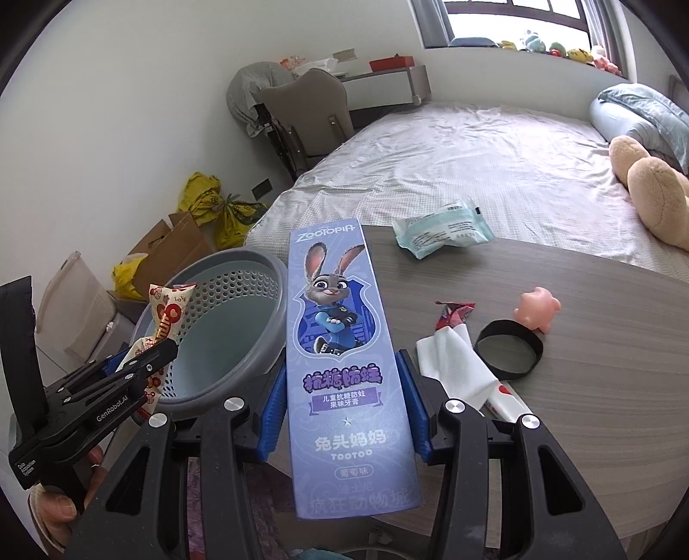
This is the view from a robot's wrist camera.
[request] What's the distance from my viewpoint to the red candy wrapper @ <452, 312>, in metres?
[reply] 0.216 metres
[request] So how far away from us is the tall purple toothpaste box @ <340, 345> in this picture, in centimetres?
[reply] 10.3 centimetres
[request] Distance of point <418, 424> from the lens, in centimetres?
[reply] 7.4 centimetres
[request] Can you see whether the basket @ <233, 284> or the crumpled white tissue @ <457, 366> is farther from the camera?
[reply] the basket
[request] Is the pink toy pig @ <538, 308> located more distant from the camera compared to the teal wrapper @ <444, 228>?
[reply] no
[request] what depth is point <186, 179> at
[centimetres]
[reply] 115.6 centimetres
